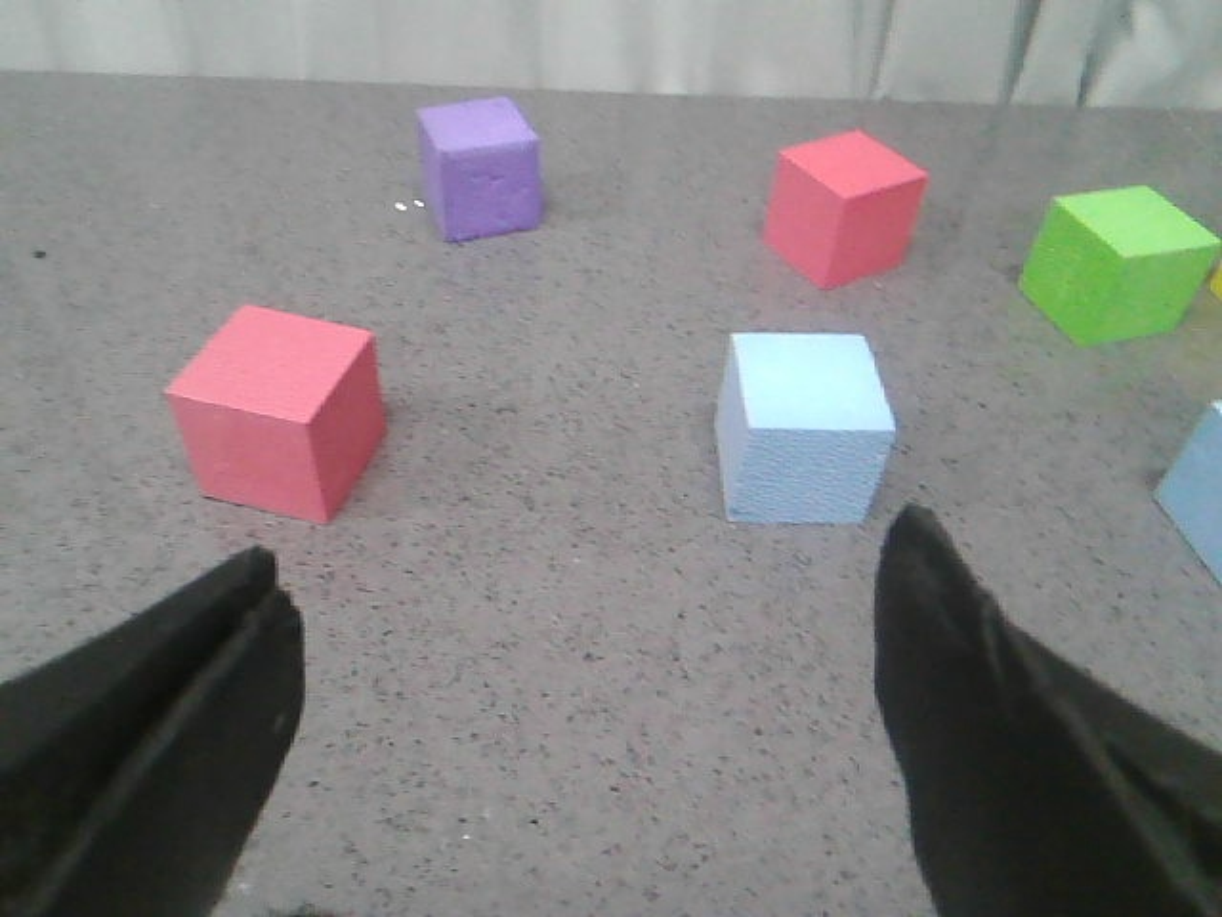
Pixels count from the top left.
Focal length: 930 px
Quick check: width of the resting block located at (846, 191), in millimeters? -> 83 mm
